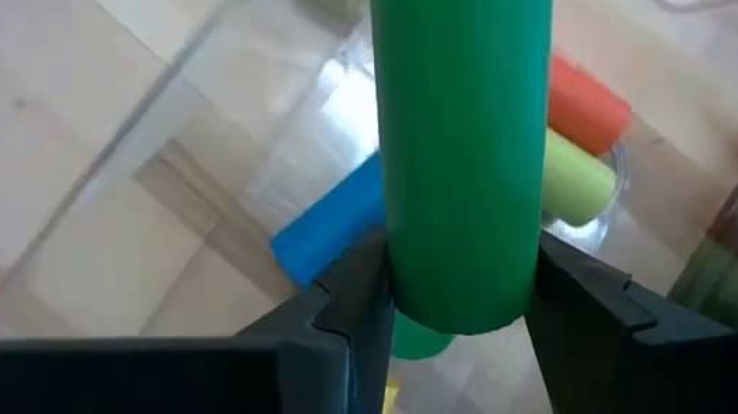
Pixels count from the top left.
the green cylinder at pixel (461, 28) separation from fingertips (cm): 5.8
